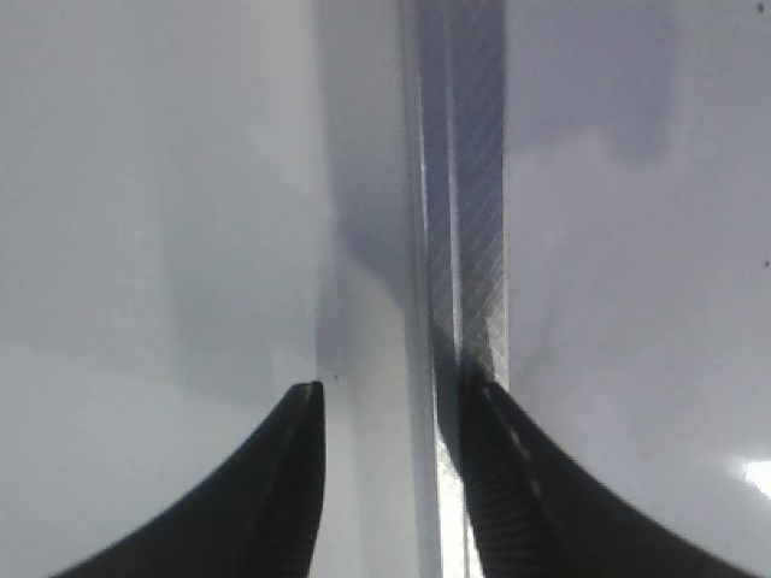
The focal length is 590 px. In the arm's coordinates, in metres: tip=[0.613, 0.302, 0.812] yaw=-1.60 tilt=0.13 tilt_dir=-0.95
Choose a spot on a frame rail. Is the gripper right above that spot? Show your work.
Frame rail: pixel (464, 241)
Where the gripper would land: (390, 392)
Error right in the picture ≈ 0.014 m
Error up in the picture ≈ 0.036 m
Picture right, in the arm's axes = (cos(yaw), sin(yaw)) = (cos(-1.60), sin(-1.60)) = (-0.029, -1.000)
Picture up, in the arm's axes = (-sin(yaw), cos(yaw)) = (1.000, -0.029)
Move = error right * picture right + error up * picture up = 0.014 * (-0.029, -1.000) + 0.036 * (1.000, -0.029) = (0.036, -0.015) m
Target = tip + move = (0.613, 0.302) + (0.036, -0.015) = (0.649, 0.287) m
Distance to move = sqrt(0.036^2 + (-0.015)^2) = 0.039 m
Lined up (within 0.02 m)? 0.039 >= 0.02, so no
